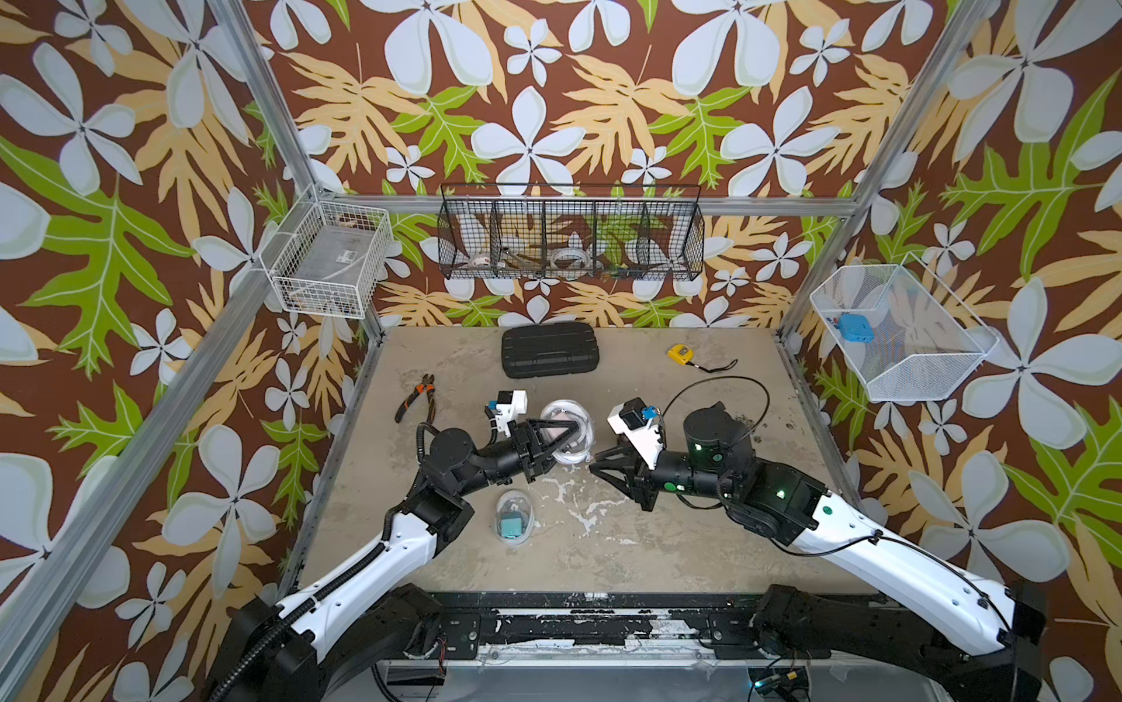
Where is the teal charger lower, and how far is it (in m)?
(511, 528), 0.852 m
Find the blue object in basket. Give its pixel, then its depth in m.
(858, 328), 0.872 m
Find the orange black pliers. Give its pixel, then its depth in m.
(428, 386), 1.096 m
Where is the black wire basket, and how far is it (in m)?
(509, 231), 1.000 m
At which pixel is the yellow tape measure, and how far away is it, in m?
(681, 354), 1.160 m
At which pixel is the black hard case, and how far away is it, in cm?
(529, 350), 111.7 cm
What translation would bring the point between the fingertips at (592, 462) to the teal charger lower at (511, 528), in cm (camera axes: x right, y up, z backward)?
-14.6, -17.3, -20.0
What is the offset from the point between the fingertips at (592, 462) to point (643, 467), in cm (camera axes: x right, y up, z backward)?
5.9, 1.2, 8.8
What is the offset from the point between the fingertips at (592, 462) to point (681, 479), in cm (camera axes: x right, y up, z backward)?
10.9, -0.3, 9.4
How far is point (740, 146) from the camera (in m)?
0.87
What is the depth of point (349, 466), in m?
0.98
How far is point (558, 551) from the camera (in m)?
0.85
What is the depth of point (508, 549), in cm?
85.3
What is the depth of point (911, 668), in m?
0.50
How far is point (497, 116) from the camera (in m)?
0.83
